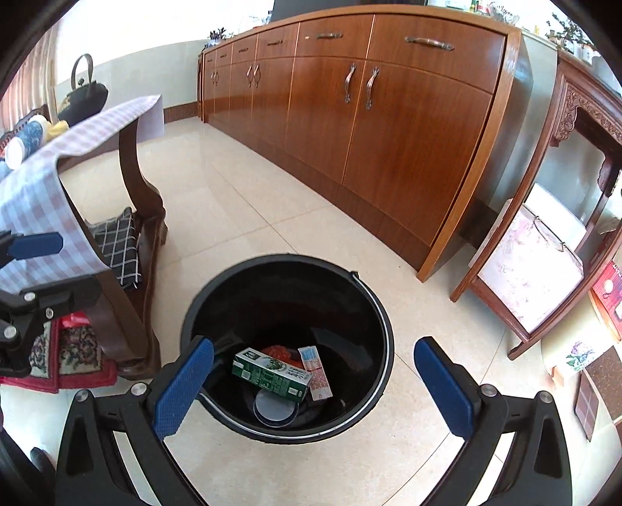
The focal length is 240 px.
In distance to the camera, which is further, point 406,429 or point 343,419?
point 406,429

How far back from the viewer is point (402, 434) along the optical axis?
369mm

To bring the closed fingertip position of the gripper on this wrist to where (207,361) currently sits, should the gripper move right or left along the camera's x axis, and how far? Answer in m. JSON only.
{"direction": "left", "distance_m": 0.051}

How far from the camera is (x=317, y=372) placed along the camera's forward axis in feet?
1.327

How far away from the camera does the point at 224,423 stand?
173 millimetres

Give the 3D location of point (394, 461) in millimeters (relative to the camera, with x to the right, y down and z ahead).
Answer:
(154, 371, 327)

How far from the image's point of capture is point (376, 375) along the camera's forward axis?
24.0 cm

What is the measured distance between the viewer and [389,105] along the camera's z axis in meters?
0.515

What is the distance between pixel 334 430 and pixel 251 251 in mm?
571

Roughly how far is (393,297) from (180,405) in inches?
23.99

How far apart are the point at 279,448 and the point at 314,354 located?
0.646ft

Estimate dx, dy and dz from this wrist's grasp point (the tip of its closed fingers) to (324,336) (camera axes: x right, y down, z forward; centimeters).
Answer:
(1.8, 8.7, 29.3)

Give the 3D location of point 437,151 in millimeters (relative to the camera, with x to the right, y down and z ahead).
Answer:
(302, -287, 478)

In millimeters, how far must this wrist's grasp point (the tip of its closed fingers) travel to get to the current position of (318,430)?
118

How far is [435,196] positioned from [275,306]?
47.6 centimetres

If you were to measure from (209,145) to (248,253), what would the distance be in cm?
112.1

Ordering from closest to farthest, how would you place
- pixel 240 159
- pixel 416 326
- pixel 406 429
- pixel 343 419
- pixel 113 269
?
pixel 343 419
pixel 406 429
pixel 113 269
pixel 416 326
pixel 240 159

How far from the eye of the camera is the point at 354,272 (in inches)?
12.35

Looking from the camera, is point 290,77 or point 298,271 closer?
point 298,271

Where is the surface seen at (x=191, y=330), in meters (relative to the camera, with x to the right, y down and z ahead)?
(-0.136, 0.069, 0.234)

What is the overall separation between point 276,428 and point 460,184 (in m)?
0.630

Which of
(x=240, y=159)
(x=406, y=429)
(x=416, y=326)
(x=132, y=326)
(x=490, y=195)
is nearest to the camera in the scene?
(x=132, y=326)

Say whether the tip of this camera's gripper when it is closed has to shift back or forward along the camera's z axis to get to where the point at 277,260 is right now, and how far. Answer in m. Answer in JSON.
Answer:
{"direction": "forward", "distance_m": 0.194}

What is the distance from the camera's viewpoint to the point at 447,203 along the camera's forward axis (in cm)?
51.9

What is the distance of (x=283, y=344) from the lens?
44.8 centimetres

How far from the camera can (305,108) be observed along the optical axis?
767mm

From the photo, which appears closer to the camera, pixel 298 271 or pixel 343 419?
pixel 343 419
